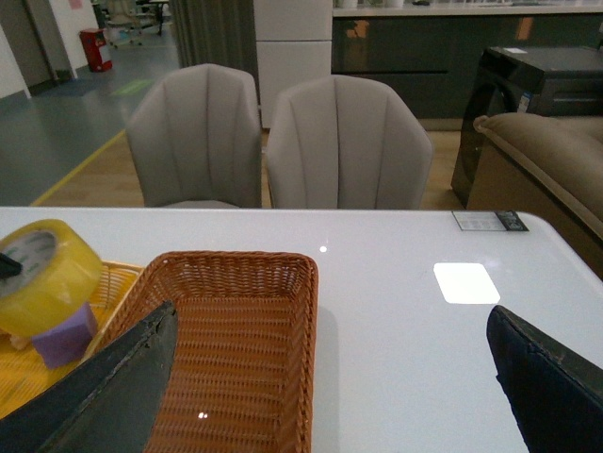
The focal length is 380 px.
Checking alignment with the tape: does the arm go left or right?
Left!

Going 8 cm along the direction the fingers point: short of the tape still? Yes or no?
Yes

